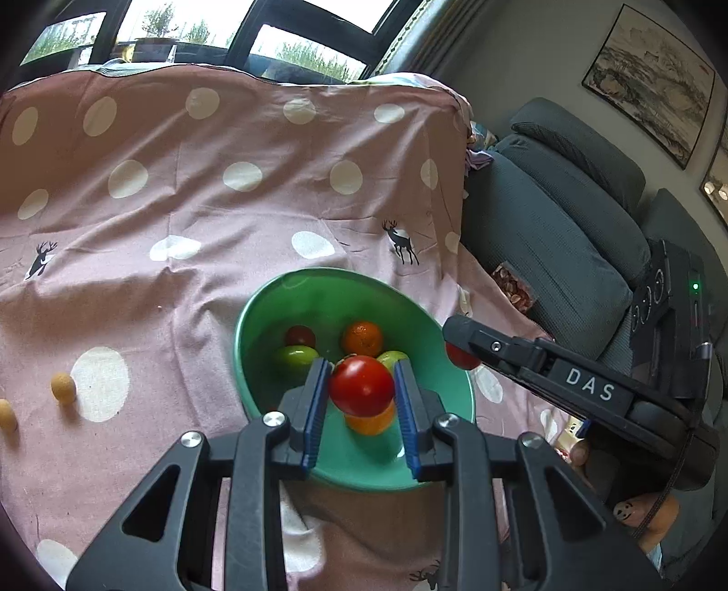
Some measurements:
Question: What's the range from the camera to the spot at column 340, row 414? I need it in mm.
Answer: I'd say 240 millimeters.

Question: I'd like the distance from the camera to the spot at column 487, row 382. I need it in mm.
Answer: Maybe 391 millimeters.

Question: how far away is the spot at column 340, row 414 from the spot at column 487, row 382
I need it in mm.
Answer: Roughly 262 millimeters in a straight line.

